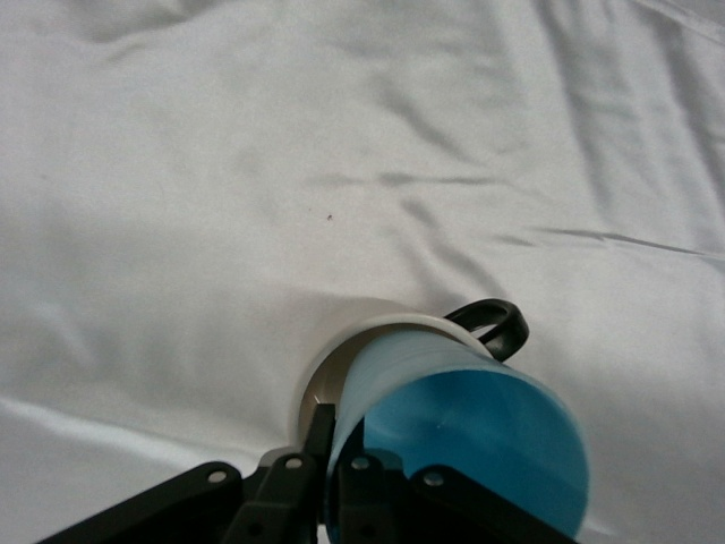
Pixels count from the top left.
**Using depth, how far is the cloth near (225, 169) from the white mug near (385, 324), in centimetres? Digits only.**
13

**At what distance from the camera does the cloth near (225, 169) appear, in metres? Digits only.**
0.25

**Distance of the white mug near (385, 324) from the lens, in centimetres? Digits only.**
23

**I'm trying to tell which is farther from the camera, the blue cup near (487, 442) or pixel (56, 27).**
pixel (56, 27)

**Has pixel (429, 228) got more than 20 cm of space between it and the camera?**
Yes.

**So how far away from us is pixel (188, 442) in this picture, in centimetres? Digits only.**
26

